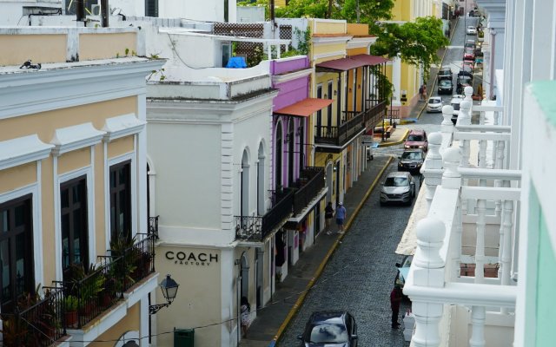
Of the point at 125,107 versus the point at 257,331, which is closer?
the point at 125,107

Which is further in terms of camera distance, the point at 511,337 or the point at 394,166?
the point at 394,166

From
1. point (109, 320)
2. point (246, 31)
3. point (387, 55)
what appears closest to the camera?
point (109, 320)

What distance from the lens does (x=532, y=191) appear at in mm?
2578

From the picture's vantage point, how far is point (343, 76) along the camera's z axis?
39750 mm

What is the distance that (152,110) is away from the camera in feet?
75.1

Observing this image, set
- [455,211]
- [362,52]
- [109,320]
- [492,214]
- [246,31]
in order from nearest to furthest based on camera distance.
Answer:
[455,211] < [492,214] < [109,320] < [246,31] < [362,52]

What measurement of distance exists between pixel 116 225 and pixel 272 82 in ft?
40.7

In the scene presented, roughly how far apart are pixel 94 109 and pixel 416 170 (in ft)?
105

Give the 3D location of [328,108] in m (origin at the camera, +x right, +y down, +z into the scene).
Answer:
(1.98, -2.52, 37.19)

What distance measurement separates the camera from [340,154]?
40.1m

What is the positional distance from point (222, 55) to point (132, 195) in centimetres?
1268

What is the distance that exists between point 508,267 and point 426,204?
166cm

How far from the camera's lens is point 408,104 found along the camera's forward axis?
6525 cm

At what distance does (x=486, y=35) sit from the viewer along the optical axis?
7488cm

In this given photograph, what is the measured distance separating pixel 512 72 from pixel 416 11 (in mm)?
54482

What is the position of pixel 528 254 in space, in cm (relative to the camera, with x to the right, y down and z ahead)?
(70, 23, 268)

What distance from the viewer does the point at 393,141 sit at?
184 ft

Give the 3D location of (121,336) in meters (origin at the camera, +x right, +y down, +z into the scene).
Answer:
(-2.67, 2.78, 16.25)

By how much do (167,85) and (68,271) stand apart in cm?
884

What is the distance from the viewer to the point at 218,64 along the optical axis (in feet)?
92.2

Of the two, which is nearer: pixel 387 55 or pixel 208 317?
pixel 208 317

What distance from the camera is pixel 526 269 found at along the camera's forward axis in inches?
106
